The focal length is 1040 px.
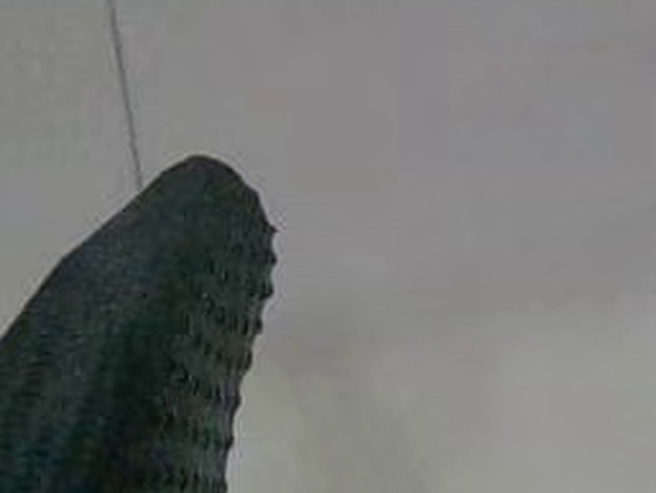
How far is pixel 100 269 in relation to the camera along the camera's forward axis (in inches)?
3.17

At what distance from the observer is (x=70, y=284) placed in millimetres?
80

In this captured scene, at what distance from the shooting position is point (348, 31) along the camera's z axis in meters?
0.916

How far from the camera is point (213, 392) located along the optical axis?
0.291 ft

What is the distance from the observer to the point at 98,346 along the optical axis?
0.236 feet

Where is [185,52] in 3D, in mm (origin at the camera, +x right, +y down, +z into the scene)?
(-126, -174, 936)

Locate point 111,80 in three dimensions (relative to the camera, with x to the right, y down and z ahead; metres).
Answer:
(-0.190, -0.148, 0.937)

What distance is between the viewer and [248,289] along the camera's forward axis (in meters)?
0.101

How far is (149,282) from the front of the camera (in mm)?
78

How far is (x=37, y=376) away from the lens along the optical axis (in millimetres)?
71

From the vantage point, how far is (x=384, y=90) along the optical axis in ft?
2.917

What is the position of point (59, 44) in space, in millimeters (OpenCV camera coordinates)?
(-241, -185, 962)
